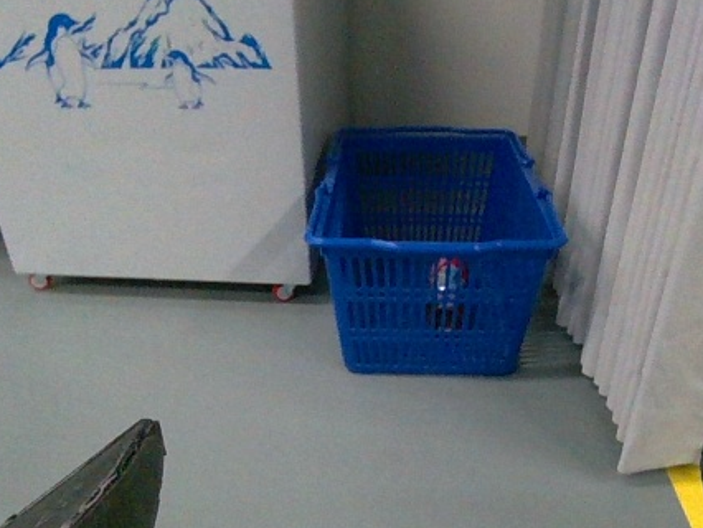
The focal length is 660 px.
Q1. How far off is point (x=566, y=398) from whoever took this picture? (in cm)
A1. Roughly 88.5 centimetres.

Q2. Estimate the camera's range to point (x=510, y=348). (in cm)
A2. 89.7 centimetres, roughly.

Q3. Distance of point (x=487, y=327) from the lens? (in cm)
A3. Roughly 88.2 centimetres from the viewpoint.

